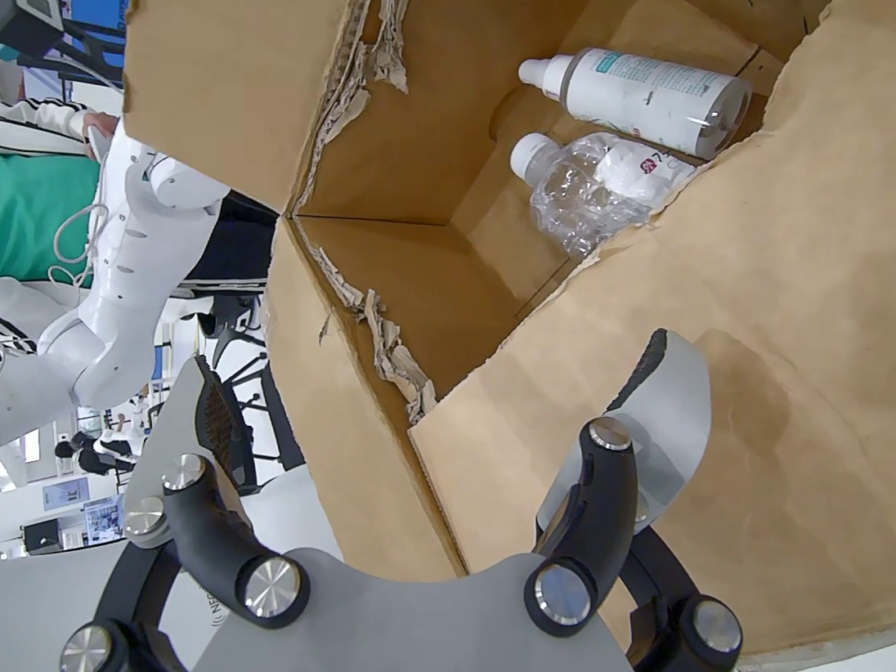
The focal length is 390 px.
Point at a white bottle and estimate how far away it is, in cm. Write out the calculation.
Location: (691, 110)
Edges: (619, 131), (643, 57)
Span in pixels = √((643 - 619)² + (131 - 57)²) = 78 px
True span ≈ 3.9 cm
Distance from the camera = focal length × true span / span in pixels = 390 × 3.9 / 78 = 19.5 cm
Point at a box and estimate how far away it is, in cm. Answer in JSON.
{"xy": [331, 60], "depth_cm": 21.5}
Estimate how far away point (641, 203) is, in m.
0.210
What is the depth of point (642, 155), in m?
0.210
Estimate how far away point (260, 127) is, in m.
0.246
